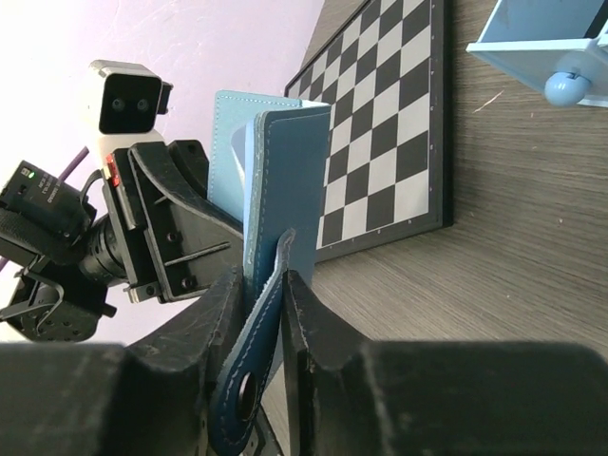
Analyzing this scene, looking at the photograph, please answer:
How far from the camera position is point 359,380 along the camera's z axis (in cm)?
3.9

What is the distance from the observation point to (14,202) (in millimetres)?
258

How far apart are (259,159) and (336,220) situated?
29.5 cm

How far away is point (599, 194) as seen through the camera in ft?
0.76

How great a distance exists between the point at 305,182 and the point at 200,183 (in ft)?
0.41

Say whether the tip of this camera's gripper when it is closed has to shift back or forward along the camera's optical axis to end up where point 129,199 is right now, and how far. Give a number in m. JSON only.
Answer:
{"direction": "forward", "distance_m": 0.091}

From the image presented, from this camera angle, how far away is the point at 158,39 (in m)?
0.64

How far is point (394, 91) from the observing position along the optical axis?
1.269ft

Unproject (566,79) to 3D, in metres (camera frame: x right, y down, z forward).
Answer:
(0.132, -0.075, 0.217)

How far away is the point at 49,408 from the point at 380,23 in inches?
19.12

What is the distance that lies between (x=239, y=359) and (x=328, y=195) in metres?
0.36

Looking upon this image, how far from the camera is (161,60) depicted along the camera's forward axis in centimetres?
65.0

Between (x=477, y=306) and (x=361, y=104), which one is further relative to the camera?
(x=361, y=104)

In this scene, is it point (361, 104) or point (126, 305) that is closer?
point (361, 104)

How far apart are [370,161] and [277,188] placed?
27.1 centimetres

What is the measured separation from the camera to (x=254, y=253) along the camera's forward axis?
0.426 ft

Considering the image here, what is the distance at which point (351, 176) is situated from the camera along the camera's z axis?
1.351 ft

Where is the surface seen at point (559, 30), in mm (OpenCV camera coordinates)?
(134, -104, 226)

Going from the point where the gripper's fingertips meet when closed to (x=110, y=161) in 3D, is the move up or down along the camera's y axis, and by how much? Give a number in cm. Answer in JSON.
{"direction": "up", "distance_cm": 5.9}

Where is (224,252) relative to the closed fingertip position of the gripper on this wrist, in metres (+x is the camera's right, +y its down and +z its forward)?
(-0.030, -0.004, 0.082)

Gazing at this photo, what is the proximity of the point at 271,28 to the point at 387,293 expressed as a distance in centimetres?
54.4

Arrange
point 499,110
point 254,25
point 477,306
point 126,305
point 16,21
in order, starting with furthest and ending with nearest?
1. point 126,305
2. point 254,25
3. point 16,21
4. point 499,110
5. point 477,306

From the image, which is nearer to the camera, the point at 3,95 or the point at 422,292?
the point at 422,292

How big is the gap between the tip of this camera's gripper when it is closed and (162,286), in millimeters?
120

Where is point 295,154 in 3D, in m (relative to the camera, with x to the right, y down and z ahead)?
(-0.003, -0.024, 0.135)

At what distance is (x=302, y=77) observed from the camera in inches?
23.49

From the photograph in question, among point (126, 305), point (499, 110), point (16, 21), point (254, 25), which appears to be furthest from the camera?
point (126, 305)
